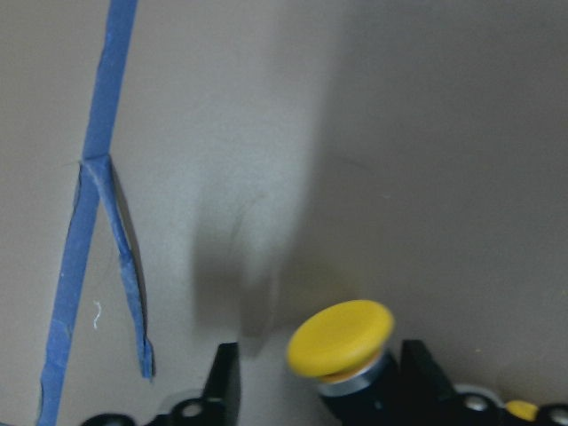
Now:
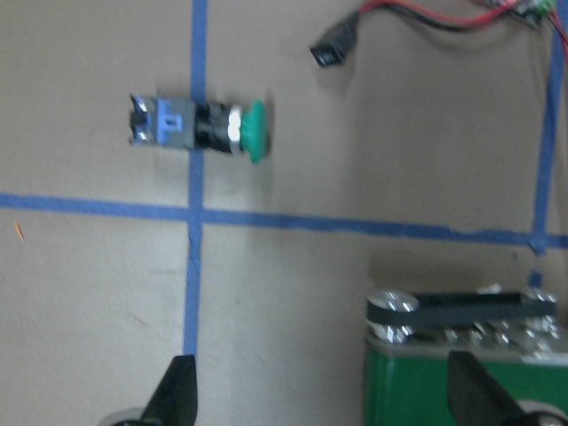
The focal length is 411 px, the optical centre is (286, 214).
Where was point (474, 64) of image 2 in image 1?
out of view
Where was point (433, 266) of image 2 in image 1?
out of view
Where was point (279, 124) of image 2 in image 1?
out of view
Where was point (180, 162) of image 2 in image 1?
out of view
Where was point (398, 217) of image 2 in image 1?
out of view
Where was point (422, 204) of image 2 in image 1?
out of view
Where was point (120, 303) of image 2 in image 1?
out of view
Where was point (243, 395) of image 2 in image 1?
out of view
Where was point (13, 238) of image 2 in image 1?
out of view
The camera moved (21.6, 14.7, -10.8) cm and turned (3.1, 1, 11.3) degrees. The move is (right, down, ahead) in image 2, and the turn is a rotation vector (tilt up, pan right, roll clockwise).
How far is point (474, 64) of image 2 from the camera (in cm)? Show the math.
Match in image 1: out of view, so can't triangulate
Estimated depth ≈ 27.4 cm
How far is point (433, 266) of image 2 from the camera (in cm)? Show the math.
Match in image 1: out of view, so can't triangulate
Estimated depth ≈ 28.8 cm
